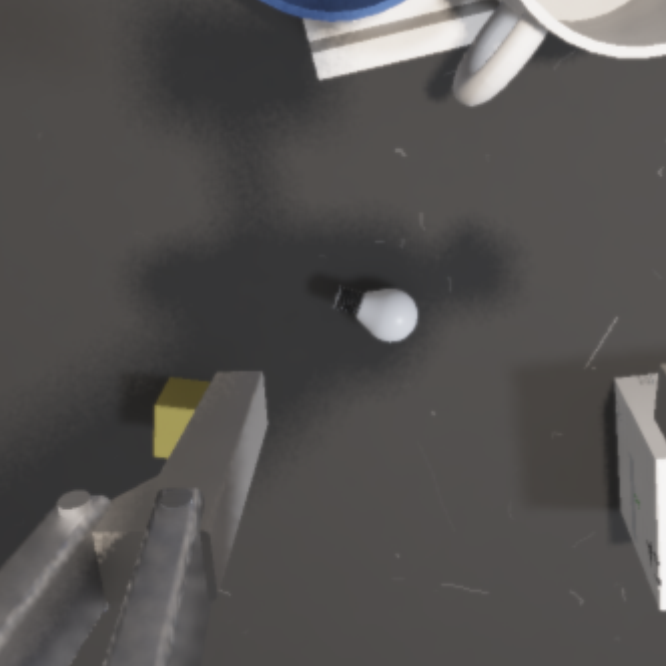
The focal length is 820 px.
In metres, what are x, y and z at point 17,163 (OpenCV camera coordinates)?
(-0.140, -0.076, 0.373)

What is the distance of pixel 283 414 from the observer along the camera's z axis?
1.373 ft

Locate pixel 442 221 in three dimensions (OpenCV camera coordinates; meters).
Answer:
(0.050, -0.051, 0.368)

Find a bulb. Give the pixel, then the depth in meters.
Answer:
(380, 311), 0.366 meters

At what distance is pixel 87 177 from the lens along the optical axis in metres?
0.373

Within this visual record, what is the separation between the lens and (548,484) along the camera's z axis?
42.5 centimetres

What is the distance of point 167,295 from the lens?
39.5cm

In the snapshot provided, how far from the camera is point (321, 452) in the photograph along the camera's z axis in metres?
0.426

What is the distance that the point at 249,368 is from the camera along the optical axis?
1.340 feet

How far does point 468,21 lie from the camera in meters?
0.329

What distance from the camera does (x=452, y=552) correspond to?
448 mm
